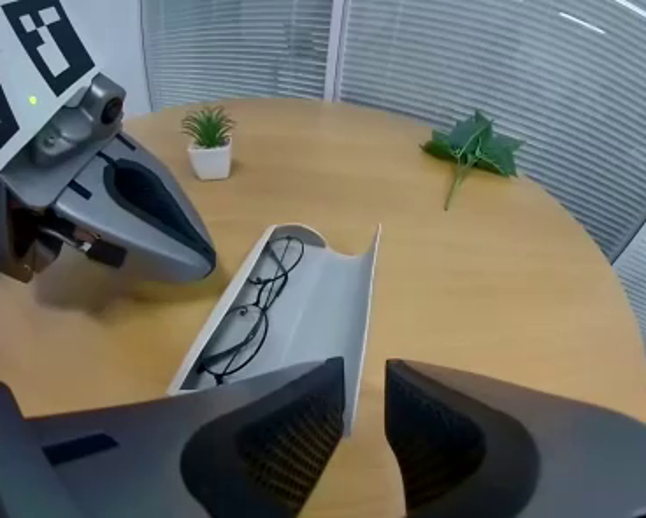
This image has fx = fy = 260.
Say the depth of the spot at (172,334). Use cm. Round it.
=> The spot at (172,334) sits about 19 cm away.
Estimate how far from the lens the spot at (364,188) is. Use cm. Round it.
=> Looks like 36 cm.
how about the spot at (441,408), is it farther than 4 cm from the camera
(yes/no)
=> yes
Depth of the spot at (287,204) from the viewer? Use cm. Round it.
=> 31 cm or so.
